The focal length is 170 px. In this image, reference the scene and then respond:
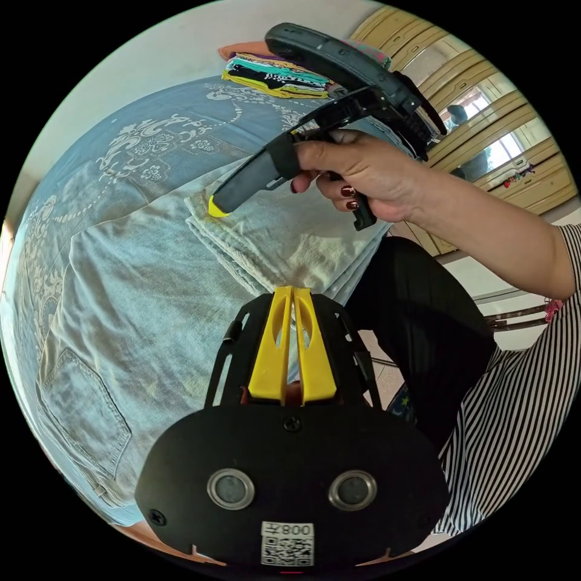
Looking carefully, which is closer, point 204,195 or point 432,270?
point 204,195

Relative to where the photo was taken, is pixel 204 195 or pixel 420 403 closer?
pixel 204 195

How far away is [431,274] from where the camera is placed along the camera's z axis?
281 millimetres

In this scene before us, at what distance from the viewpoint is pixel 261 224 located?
236mm

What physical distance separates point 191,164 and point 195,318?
30.5 cm

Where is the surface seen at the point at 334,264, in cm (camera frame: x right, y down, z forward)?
(6.2, -5.0, 25.5)

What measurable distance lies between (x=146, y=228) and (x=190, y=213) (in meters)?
0.073

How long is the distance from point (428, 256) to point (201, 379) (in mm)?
471

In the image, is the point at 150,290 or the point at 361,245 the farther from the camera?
the point at 361,245

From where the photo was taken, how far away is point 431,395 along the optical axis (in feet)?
0.788

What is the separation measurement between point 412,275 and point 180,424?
395 millimetres

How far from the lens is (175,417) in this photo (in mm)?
161

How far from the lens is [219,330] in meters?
0.203

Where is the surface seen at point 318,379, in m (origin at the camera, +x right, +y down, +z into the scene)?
(0.011, 0.035, 0.067)

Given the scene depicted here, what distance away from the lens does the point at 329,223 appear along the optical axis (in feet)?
0.882

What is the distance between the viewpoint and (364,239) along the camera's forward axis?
0.903 ft

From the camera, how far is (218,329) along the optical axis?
0.203 meters

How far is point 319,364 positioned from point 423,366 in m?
0.350

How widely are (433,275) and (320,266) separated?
249 millimetres

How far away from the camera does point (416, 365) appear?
294 millimetres

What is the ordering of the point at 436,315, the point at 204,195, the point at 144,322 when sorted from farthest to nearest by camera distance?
the point at 436,315
the point at 204,195
the point at 144,322

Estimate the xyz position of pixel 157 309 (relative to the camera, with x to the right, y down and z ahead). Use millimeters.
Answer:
(-182, 17, 185)

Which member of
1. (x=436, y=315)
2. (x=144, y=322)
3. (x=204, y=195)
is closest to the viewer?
(x=144, y=322)
